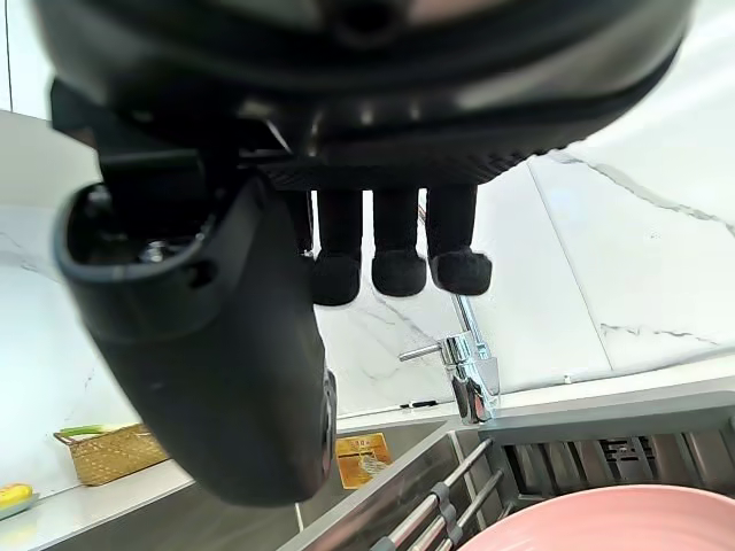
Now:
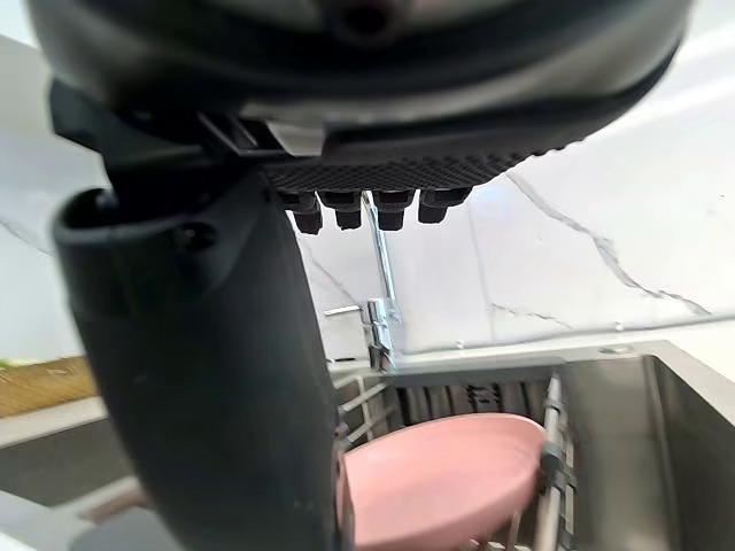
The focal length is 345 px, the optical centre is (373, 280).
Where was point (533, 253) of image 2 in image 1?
[646, 255]
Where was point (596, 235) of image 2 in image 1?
[729, 222]
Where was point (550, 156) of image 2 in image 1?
[645, 137]
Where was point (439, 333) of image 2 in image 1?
[537, 366]
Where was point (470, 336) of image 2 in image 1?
[580, 368]
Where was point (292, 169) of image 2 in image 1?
on the gripper
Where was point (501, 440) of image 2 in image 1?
[686, 529]
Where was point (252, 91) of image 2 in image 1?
on the gripper
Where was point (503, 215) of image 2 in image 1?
[596, 216]
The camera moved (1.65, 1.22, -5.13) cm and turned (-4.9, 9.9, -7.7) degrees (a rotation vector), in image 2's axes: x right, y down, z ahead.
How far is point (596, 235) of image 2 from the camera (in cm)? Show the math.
In image 1: (729, 222)
Lens distortion: too large to triangulate
Depth by eye ≈ 45.1 cm
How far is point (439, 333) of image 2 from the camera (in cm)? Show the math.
In image 1: (537, 366)
Lens distortion: small
With the camera's turn undone = (537, 366) rotated by (4.9, -9.9, 7.7) degrees = (457, 347)
Shift in x = 457 − 439 = 18 px
Pixels from centre = 457 − 373 = 84 px
Depth = (focal length × move right − pixels from centre × move ahead) ÷ shift = (345 × 1.65 − 84 × (-5.13)) ÷ 18 = (569.25 − (-430.92)) ÷ 18 = 1000.17 ÷ 18 = 55.6 cm
